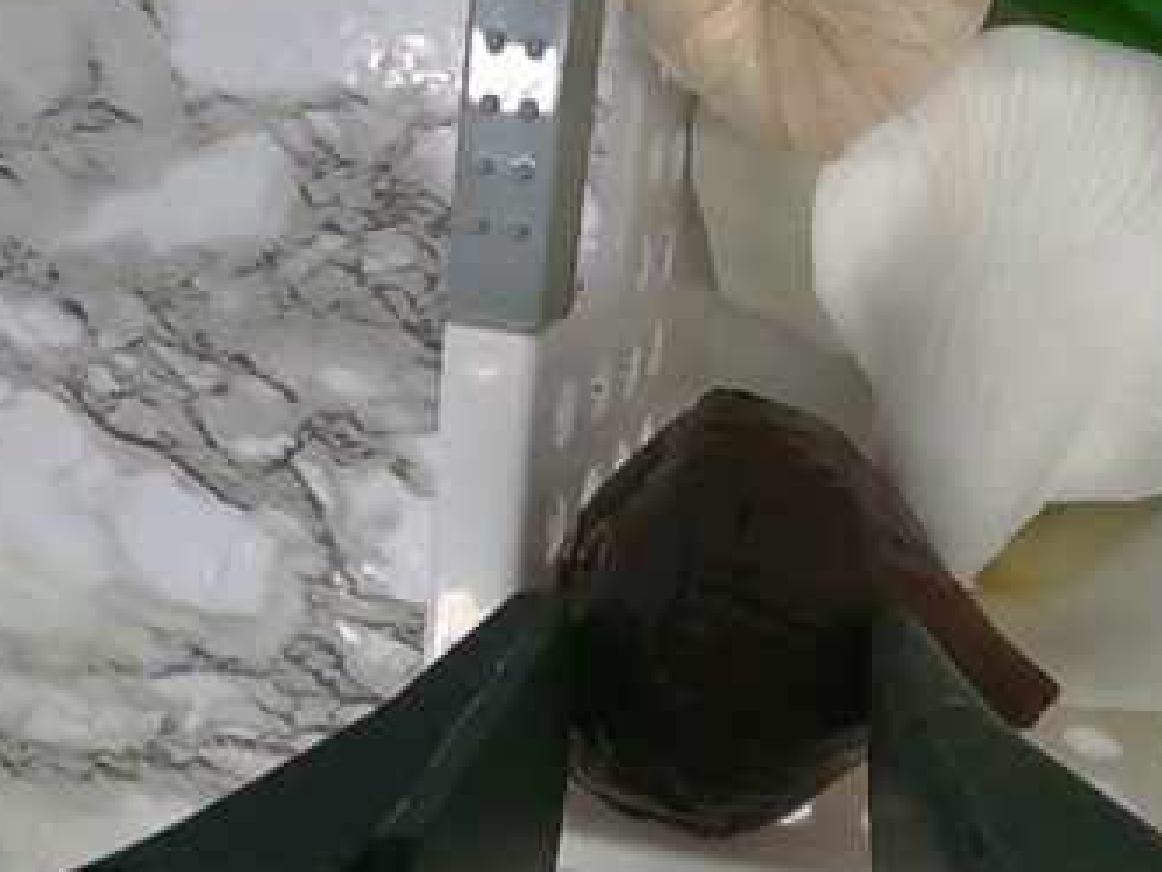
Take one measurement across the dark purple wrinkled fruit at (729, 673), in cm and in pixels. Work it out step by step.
Actual size ≈ 4.8 cm
Opposite edges: (590, 788), (914, 521)
Size in the image = √((914 − 590)² + (788 − 521)²) = 420 px
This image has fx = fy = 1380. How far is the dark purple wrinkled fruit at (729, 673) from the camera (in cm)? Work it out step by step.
Distance = focal length × actual size / size in the image = 1380 × 4.8 / 420 = 15.8 cm
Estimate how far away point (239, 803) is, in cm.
9.0
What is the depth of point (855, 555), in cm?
14.8
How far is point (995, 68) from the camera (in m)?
0.16
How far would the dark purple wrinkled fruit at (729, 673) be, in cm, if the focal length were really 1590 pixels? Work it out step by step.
Distance = focal length × actual size / size in the image = 1590 × 4.8 / 420 = 18.2 cm
